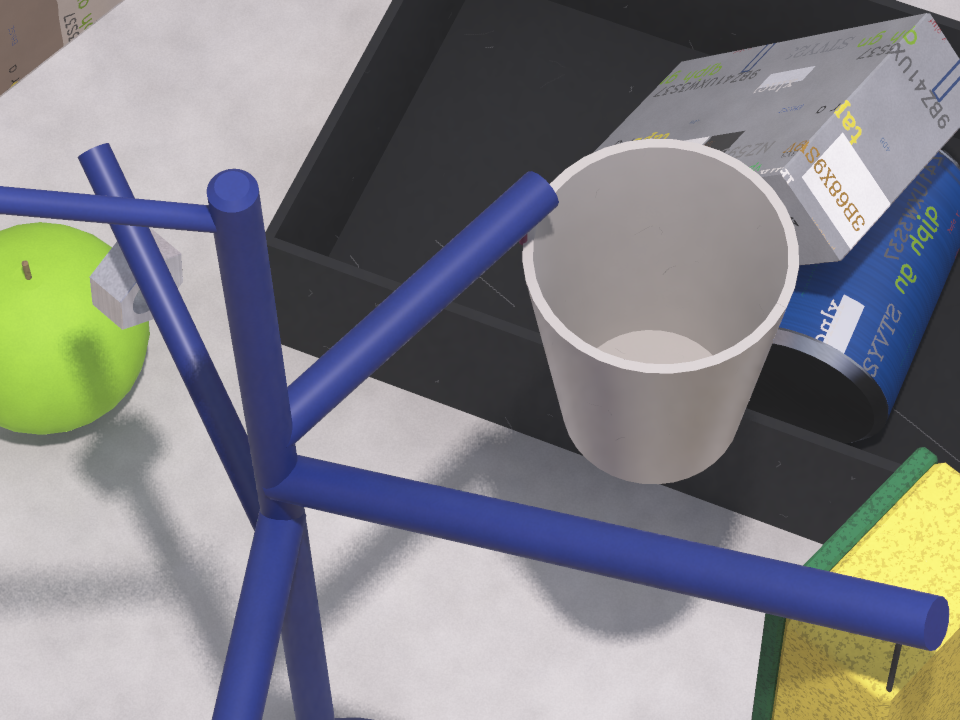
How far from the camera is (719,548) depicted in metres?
0.816

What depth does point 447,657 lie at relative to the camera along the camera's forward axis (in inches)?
48.30

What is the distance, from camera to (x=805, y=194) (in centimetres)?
114.2

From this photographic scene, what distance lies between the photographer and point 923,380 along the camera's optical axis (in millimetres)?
1280

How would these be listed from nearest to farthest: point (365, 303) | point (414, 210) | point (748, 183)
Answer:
point (748, 183)
point (365, 303)
point (414, 210)

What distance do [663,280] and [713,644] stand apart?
280mm

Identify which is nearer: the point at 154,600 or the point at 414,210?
the point at 154,600

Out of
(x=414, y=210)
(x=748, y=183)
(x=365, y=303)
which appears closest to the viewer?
(x=748, y=183)

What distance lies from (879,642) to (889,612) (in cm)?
5.0

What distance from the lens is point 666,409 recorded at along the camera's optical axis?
92.3 cm

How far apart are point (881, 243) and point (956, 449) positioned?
3.68 inches

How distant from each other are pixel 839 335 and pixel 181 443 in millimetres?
264

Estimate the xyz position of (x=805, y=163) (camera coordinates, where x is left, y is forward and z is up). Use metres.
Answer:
(-0.115, 1.143, 0.069)

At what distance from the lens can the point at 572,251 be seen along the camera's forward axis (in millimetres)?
955

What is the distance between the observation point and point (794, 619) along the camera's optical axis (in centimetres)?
80.3

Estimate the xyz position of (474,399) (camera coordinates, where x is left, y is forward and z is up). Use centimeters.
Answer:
(0.2, 126.7, -1.5)

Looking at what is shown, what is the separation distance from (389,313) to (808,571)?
0.150 metres

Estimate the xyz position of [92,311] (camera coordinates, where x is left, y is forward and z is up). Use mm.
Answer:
(147, 1226, 18)

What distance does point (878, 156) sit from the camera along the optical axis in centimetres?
116.2

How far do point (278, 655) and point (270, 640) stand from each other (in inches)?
13.68

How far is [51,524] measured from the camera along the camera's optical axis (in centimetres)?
125.8

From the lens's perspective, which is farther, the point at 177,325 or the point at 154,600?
the point at 154,600
